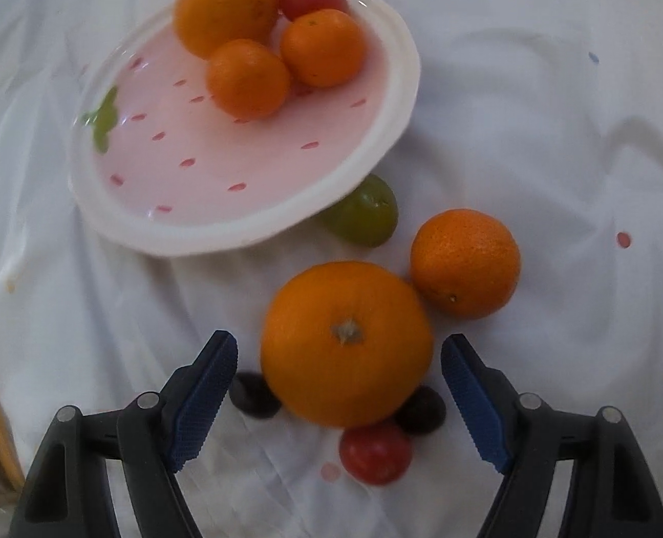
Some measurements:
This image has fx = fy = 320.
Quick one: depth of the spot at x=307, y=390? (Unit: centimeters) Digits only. 9.7
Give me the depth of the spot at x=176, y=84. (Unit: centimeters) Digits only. 15.3
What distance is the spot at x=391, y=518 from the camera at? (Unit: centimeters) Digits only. 11.2
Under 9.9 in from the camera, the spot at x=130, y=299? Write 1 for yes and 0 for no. 1
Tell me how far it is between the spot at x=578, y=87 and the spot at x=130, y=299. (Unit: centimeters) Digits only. 28.3
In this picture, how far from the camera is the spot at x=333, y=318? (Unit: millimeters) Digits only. 95
